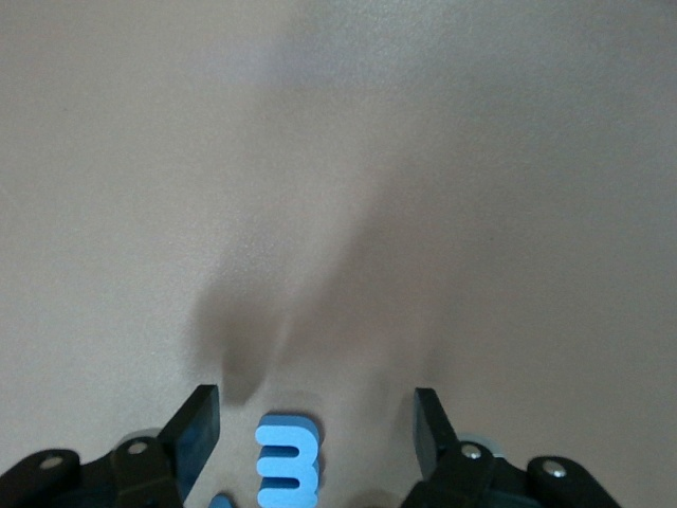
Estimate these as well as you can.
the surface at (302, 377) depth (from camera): 16.0 cm
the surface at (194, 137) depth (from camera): 14.6 cm
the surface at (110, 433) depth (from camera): 16.6 cm
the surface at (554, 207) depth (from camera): 14.7 cm
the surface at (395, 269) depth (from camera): 15.2 cm
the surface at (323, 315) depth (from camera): 15.6 cm
